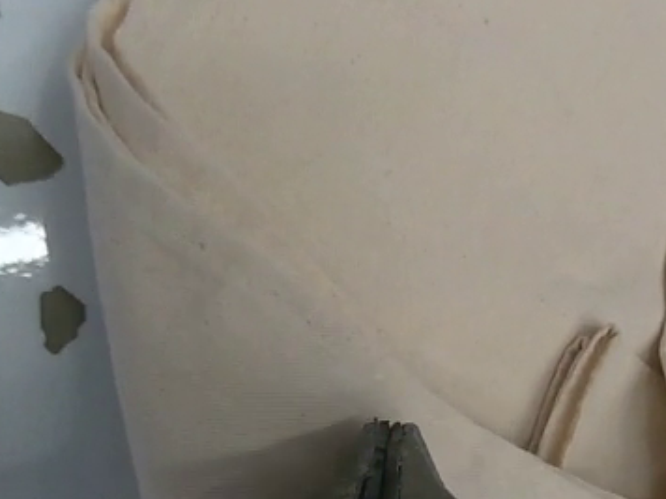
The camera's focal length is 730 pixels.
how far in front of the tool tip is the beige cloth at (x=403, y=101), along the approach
79 mm
